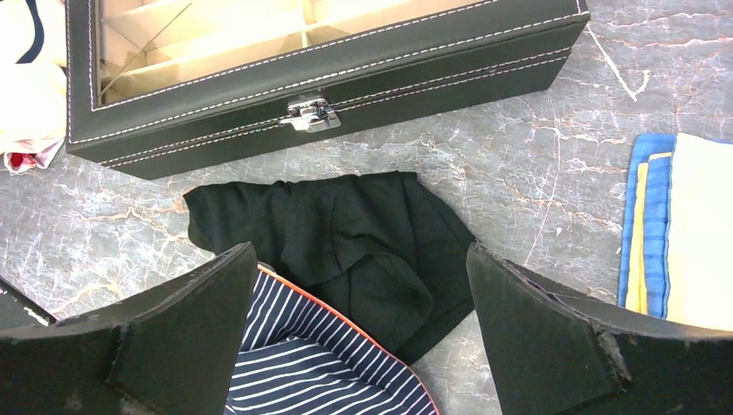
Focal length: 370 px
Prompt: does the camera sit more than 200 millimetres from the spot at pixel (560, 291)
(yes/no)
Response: No

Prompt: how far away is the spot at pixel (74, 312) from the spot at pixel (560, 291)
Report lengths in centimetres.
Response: It's about 37.5 centimetres.

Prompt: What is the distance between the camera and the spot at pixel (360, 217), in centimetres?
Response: That's 25.3 centimetres.

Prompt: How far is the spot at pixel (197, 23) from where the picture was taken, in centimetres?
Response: It's roughly 31.0 centimetres from the lens.

